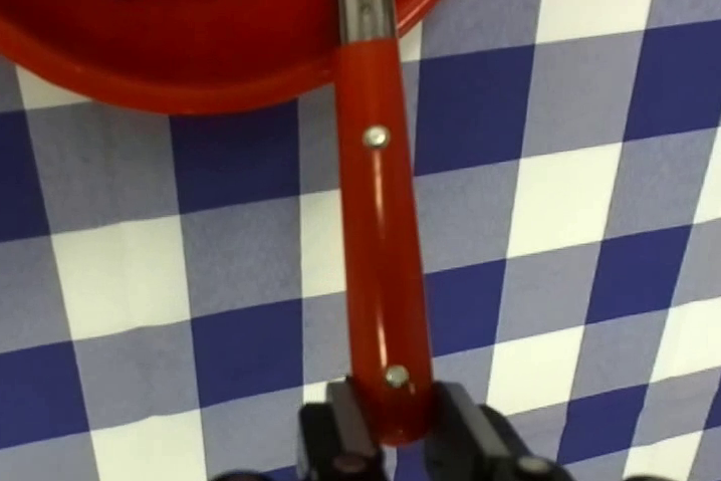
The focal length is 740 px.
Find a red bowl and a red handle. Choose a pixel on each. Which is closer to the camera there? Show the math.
Red bowl: at (162, 51), depth ≈ 20.2 cm
Red handle: at (381, 229), depth ≈ 15.8 cm
Depths: 15.8 < 20.2
Answer: red handle
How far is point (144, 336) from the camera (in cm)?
27.0
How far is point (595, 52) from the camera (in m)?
0.263
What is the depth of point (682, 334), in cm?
34.1
